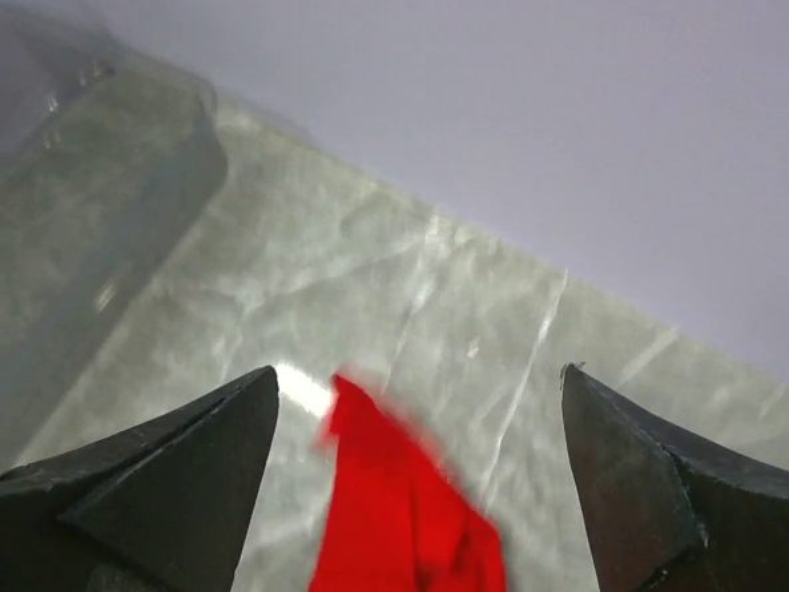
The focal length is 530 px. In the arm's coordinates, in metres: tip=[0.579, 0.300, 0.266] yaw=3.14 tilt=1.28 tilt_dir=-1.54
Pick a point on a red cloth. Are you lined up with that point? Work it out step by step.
Red cloth: at (409, 566)
Spot straight below the gripper: (467, 475)
Offset right in the image ≈ -0.038 m
Offset up in the image ≈ -0.058 m
Image right, in the arm's axes = (cos(yaw), sin(yaw)) = (cos(3.14), sin(3.14)) = (-1.000, 0.002)
Image up, in the arm's axes = (-sin(yaw), cos(yaw)) = (-0.002, -1.000)
Move = offset right × image right + offset up × image up = -0.038 × (-1.000, 0.002) + (-0.058) × (-0.002, -1.000) = (0.038, 0.058) m
Goal = tip + move = (0.579, 0.300) + (0.038, 0.058) = (0.617, 0.358) m
Length of the move = √(0.038² + 0.058²) = 0.069 m
Lined up (within 0.02 m)? 0.069 ≥ 0.02, so no
